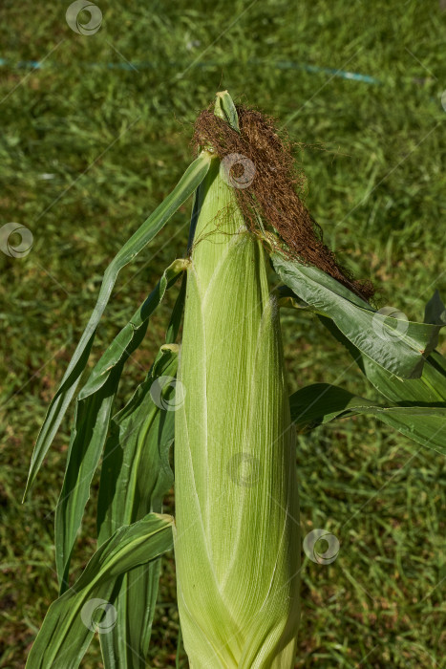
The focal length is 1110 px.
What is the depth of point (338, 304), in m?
0.462
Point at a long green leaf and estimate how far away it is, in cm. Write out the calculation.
Location: (101, 304)
Endpoints: (24, 496), (204, 152)
Size in the image = sqrt((204 - 24)^2 + (496 - 152)^2) = 388 px
True size: about 16.5 cm
Distance from the camera = focal length * true size / size in the image = 1110 * 16.5 / 388 = 47.2 cm
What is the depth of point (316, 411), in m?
0.527
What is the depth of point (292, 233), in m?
0.478
